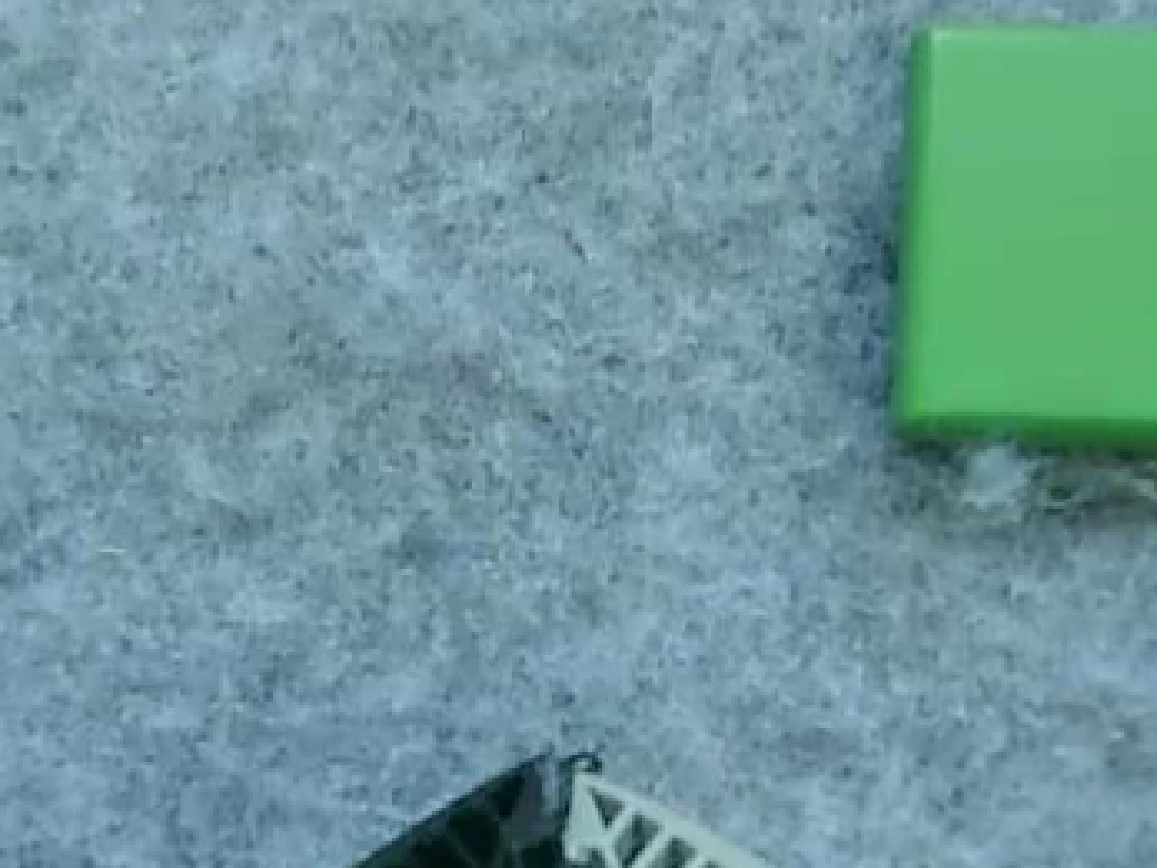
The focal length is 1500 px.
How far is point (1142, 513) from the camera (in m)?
0.130
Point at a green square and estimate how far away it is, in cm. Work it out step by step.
Pixel: (1115, 281)
Edge pixels: (1109, 444), (1121, 32)
Size in the image = sqrt((1121 - 1109)**2 + (444 - 32)**2) = 412 px
Real size ~ 3.4 cm
Depth = focal length * real size / size in the image = 1500 * 3.4 / 412 = 12.4 cm
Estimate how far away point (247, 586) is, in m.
0.135
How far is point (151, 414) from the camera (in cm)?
13.7
